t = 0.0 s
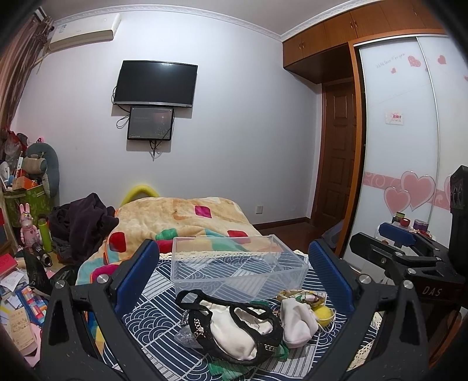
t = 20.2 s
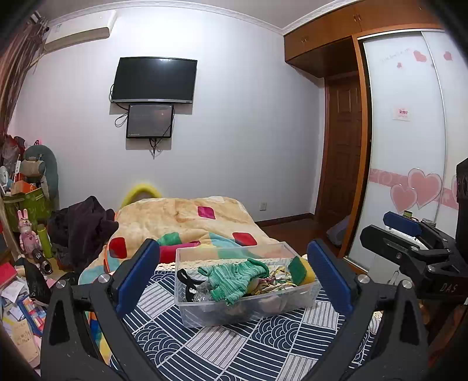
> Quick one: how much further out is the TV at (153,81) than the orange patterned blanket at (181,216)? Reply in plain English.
Relative to the orange patterned blanket at (181,216), the TV at (153,81) is further back by 41 cm.
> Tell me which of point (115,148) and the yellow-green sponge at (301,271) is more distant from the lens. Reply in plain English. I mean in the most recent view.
Comparing how far point (115,148) and the yellow-green sponge at (301,271) are from the camera, the farther is point (115,148).
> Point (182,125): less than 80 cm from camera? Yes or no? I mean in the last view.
no
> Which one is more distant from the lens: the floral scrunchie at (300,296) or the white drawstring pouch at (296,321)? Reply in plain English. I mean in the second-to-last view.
Of the floral scrunchie at (300,296) and the white drawstring pouch at (296,321), the one with the larger depth is the floral scrunchie.
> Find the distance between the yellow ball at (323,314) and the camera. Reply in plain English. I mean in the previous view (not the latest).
The camera's distance to the yellow ball at (323,314) comes out to 22 cm.
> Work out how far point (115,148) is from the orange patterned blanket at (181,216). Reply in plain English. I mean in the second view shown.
The straight-line distance between point (115,148) and the orange patterned blanket at (181,216) is 102 cm.
